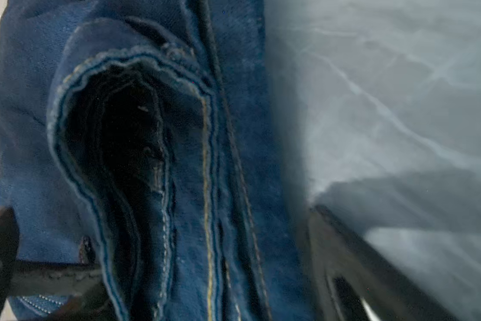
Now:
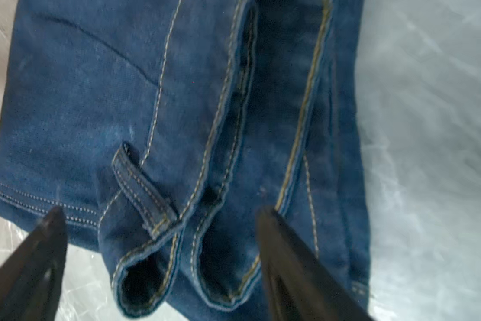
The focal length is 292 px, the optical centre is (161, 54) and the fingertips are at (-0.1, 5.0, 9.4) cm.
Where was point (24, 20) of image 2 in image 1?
out of view
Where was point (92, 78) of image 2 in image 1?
[49, 166]
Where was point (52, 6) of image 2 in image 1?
[13, 96]
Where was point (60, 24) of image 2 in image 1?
[20, 113]
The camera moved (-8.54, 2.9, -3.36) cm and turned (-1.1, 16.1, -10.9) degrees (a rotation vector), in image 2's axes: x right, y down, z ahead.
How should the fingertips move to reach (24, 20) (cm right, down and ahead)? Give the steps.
Match in image 1: out of view, so can't triangulate
Depth ~ 21.1 cm
Right of the camera ~ -9.9 cm
Down from the camera ~ -2.3 cm
Offset = (right, down, depth) - fingertips = (-9.9, -2.3, 21.1) - (-0.1, 5.0, 9.4) = (-9.8, -7.3, 11.7) cm
Is that point where the fingertips would close? no
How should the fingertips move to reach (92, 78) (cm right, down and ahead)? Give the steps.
Match in image 1: (49, 166)
Lens distortion: small
Corrected for the turn = (49, 166) rotated by (1.1, -16.1, 10.9) degrees = (-82, 143)
Shift in x = -82 - 92 = -174 px
Pixels from centre = -82 - 161 = -243 px
Depth = (focal length * move right - pixels from centre * move ahead) / shift = (292 * (-8.54) - (-243) * (-3.36)) / (-174) = (-2493.68 - 816.48) / (-174) = -3310.16 / (-174) = 19.0 cm
Right of the camera = (x - centre x) * depth / focal length = (92 - 161) * 19.0 / 292 = -4.5 cm
Down from the camera = (y - centre y) * depth / focal length = (78 - 54) * 19.0 / 292 = 1.6 cm
Offset = (right, down, depth) - fingertips = (-4.5, 1.6, 19.0) - (-0.1, 5.0, 9.4) = (-4.4, -3.4, 9.6) cm
Is that point where the fingertips would close? no
